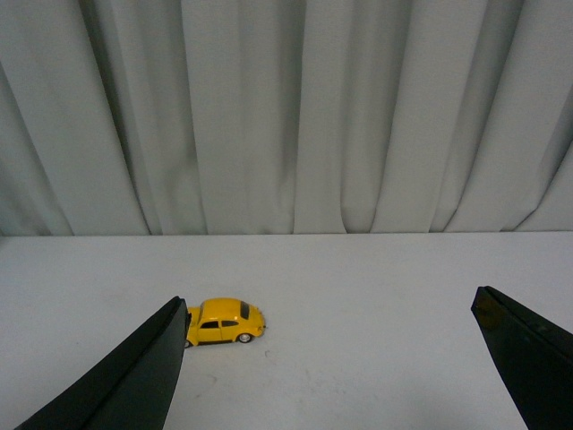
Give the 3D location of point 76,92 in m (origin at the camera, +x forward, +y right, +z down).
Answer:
(0.455, -0.271, -0.163)

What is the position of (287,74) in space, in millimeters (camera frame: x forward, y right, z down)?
(448, 1, -182)

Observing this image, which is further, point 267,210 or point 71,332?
point 267,210

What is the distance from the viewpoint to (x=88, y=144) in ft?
1.642

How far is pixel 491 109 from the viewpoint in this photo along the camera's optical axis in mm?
461

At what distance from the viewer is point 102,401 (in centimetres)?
6.3

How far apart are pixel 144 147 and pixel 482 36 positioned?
458 mm

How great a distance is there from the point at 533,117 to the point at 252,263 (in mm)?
427

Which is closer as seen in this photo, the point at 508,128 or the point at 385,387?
the point at 385,387

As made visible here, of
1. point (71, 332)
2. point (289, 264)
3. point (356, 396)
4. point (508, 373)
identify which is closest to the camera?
point (508, 373)

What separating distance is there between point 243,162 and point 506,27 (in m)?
0.365

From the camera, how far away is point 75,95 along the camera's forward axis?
0.457 metres

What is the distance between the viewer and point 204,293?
0.488m

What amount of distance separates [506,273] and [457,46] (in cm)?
32.3

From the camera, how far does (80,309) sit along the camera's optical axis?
1.523 feet

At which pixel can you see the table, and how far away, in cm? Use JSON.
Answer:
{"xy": [376, 295], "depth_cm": 48.1}

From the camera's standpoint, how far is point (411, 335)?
42.2cm

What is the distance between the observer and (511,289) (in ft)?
1.598

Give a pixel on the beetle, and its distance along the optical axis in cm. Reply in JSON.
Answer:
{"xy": [225, 322], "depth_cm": 39.9}
